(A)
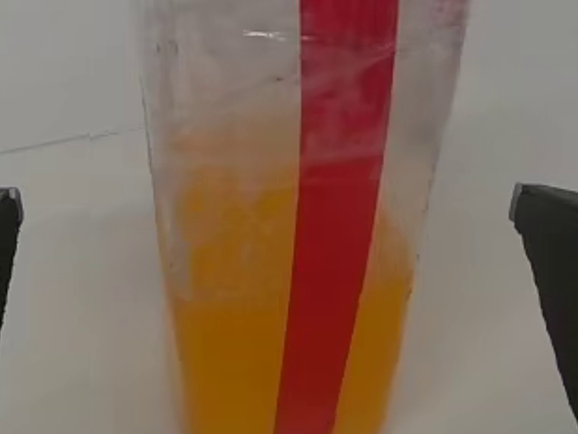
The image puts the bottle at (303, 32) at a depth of 9.4 centimeters.
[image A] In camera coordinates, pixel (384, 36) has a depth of 9.7 centimeters.
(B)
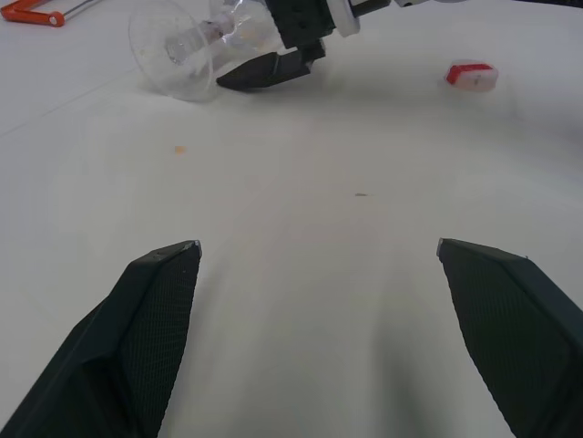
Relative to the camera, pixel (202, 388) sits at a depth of 11.9 centimeters.
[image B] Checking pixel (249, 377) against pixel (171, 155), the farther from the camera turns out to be pixel (171, 155).
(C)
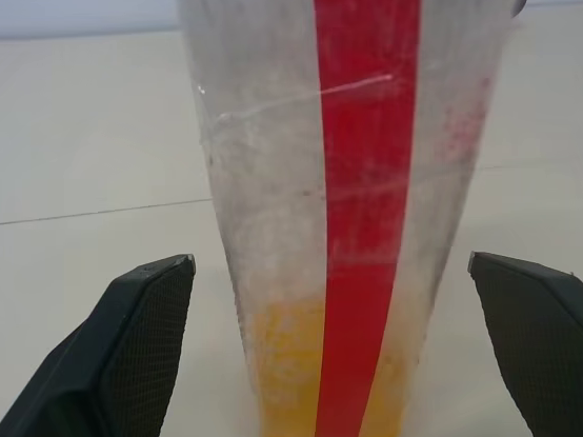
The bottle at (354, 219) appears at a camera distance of 7.2 centimeters.
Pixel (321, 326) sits 8.5 centimeters from the camera.
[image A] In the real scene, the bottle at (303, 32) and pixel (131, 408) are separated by 9.9 centimeters, point to point.
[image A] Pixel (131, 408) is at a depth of 15.9 centimeters.
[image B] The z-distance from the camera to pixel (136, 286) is 7.0 centimeters.
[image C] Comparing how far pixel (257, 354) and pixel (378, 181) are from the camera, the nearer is pixel (378, 181).
